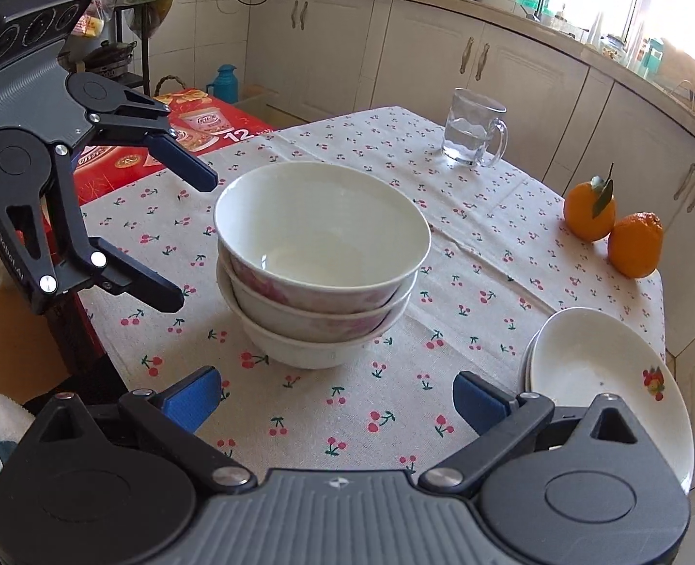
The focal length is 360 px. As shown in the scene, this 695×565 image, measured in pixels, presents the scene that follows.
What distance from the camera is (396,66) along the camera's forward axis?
1.20 m

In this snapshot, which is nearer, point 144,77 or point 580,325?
point 580,325

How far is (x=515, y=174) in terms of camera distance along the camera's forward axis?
1.644 feet

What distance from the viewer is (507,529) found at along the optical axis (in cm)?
3.8

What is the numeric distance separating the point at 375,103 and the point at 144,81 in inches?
36.53

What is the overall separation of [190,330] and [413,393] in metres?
0.15

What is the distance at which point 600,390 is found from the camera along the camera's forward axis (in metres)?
0.24

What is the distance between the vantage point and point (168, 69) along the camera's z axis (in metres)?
1.36

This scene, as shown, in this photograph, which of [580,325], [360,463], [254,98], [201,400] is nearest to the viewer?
[201,400]

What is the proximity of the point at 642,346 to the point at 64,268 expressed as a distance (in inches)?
15.50

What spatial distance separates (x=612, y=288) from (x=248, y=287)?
1.377ft

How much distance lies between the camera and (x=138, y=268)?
0.478 feet

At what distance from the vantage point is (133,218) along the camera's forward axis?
28.9cm

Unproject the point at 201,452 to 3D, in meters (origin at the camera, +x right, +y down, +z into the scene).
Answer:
(-0.030, 0.034, 0.063)

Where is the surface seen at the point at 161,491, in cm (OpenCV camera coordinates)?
(-3.0, 3.4, 4.6)

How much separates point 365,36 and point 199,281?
1.38 metres

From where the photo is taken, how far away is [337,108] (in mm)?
1482

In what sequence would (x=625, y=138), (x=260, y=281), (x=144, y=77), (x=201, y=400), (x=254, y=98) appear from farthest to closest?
(x=254, y=98) > (x=144, y=77) > (x=625, y=138) > (x=260, y=281) > (x=201, y=400)

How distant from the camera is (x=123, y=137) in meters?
0.17

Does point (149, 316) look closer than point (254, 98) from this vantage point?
Yes

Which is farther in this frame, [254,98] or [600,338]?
[254,98]

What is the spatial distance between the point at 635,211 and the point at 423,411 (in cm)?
115.4

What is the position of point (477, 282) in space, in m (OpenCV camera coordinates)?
(0.116, 0.000, 0.309)
